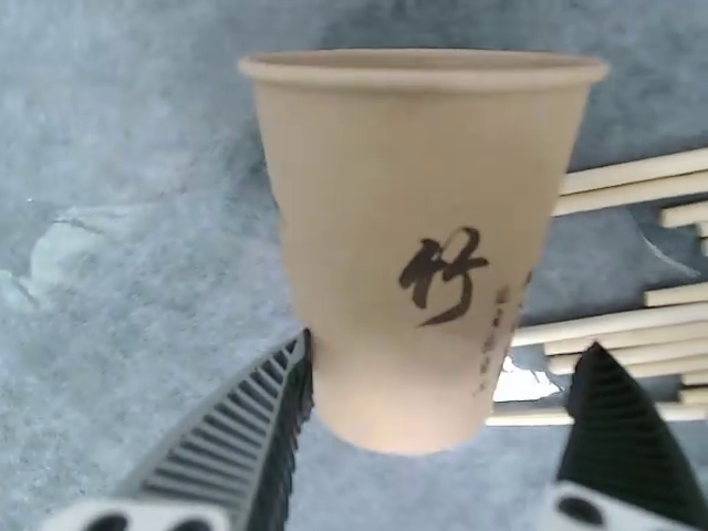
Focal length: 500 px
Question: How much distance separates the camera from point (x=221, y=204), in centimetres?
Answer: 16.0 centimetres

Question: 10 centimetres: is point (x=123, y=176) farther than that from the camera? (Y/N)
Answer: Y

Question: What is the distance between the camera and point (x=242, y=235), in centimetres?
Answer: 16.3 centimetres

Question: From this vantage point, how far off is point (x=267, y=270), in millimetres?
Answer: 166 millimetres

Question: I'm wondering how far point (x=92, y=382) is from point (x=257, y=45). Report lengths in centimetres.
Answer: 13.6 centimetres

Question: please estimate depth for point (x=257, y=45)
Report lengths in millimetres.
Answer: 144 millimetres

